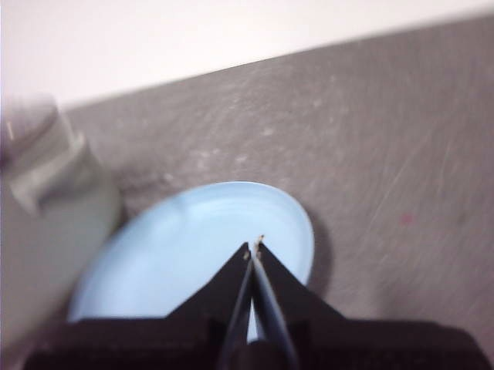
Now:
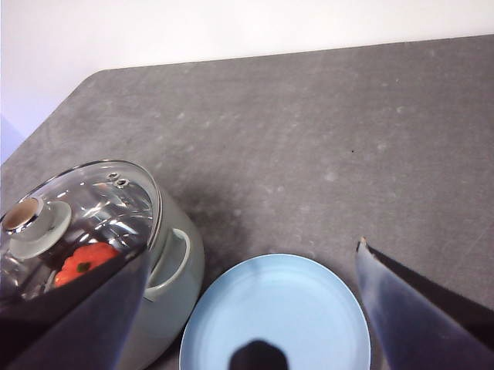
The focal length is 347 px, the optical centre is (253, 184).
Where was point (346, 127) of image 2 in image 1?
[283, 98]
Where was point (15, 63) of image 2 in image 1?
out of view
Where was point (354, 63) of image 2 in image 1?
[289, 61]
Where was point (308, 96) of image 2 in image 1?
[247, 87]
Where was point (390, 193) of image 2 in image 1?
[327, 130]
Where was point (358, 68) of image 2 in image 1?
[293, 63]
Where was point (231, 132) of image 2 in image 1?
[170, 124]
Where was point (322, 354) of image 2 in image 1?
hidden
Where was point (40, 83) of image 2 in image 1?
out of view
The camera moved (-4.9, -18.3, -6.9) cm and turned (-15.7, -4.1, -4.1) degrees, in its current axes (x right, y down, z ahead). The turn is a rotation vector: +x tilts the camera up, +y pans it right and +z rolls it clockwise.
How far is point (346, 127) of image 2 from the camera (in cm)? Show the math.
In image 1: (283, 98)
Lens distortion: small
With the camera's turn undone = (283, 98) rotated by (15.7, 4.1, 4.1) degrees = (324, -11)
Shift in y = -11 - 127 = -138 px
Pixels from centre = -11 - 184 = -195 px
Depth = (focal length * move down - pixels from centre * move ahead) / shift = (347 * (-18.3) - (-195) * (-6.9)) / (-138) = (-6350.1 - 1345.5) / (-138) = -7695.6 / (-138) = 55.8 cm
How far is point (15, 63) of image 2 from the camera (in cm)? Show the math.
In image 1: out of view, so can't triangulate
Depth ≈ 108.0 cm
